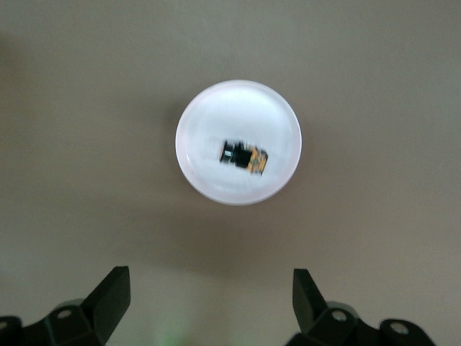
[INFO] end effector tip to the switch near (245, 156) distance: 25.2 cm
[INFO] L/R of the plate near (209, 120) w.r.t. gripper: left
[INFO] forward reach from the jaw tips to the plate near (209, 120): 25.6 cm
